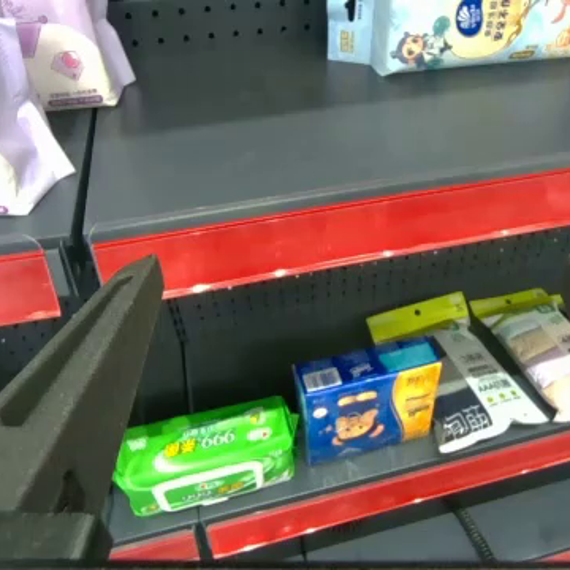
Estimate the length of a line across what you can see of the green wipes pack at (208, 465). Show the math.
Actual size ≈ 10.3 cm
Edges: (198, 414), (216, 502)
Size in pixels = √((216 - 198)² + (502 - 414)²) = 90 px
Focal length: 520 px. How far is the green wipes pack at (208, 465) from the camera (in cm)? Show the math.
Distance from the camera = focal length · actual size / size in pixels = 520 · 10.3 / 90 = 59.5 cm
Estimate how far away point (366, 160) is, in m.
0.352
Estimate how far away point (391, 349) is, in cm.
58.7
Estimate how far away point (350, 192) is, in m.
0.325
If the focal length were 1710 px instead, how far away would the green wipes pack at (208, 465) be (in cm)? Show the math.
Distance from the camera = focal length · actual size / size in pixels = 1710 · 10.3 / 90 = 195.7 cm
